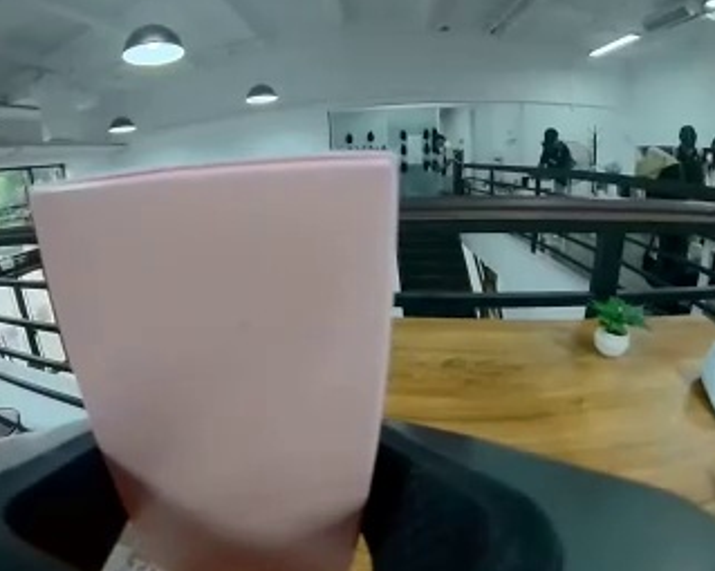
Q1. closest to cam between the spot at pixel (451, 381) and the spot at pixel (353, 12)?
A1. The spot at pixel (451, 381)

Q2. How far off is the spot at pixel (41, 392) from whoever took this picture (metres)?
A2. 1.08 m

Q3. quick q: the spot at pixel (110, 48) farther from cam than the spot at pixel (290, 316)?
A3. Yes

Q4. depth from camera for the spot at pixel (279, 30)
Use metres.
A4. 4.55 m

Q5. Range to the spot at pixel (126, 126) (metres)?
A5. 4.66 m

